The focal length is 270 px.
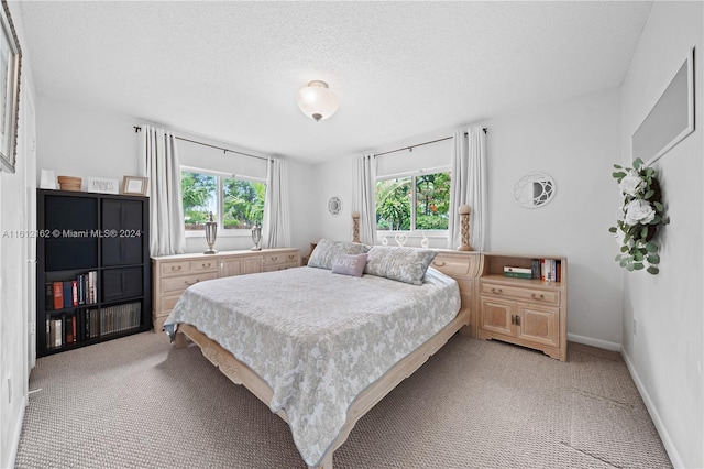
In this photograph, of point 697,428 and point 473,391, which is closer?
point 697,428

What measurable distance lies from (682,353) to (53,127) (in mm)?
5089

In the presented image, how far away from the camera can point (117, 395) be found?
1865 millimetres

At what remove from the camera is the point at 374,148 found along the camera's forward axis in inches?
168

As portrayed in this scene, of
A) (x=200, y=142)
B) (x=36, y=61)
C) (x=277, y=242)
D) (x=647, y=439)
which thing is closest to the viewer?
(x=647, y=439)

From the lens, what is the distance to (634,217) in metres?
1.49

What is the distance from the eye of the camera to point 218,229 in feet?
13.3

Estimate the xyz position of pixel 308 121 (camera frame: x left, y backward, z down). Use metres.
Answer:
(0.52, -3.23, -1.35)

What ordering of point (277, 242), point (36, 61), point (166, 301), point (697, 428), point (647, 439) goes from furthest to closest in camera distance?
point (277, 242)
point (166, 301)
point (36, 61)
point (647, 439)
point (697, 428)

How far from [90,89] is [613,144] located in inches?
194

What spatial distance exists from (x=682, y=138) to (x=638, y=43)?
4.01ft

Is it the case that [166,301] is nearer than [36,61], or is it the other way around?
[36,61]

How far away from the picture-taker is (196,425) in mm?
1593

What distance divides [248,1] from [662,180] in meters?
2.56

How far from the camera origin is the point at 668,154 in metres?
1.45

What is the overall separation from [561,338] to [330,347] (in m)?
2.20

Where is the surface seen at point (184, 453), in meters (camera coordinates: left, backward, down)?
(0.87, -1.40, 1.13)

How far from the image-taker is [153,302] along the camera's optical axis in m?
3.09

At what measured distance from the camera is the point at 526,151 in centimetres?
297

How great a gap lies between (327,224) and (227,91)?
280cm

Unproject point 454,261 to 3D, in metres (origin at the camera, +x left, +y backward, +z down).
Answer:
(-1.17, -3.07, 0.31)

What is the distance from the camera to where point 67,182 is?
263cm

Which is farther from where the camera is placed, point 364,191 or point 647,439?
point 364,191
